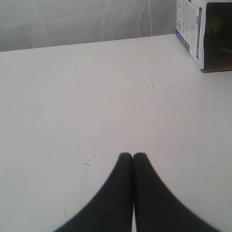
Point (203, 163) is how far from the camera?
Answer:
12.1 in
What is the direct line distance between point (53, 151) and point (52, 208)?
Answer:
3.5 in
For this image, determine the depth of point (53, 151).
Answer:
13.9 in
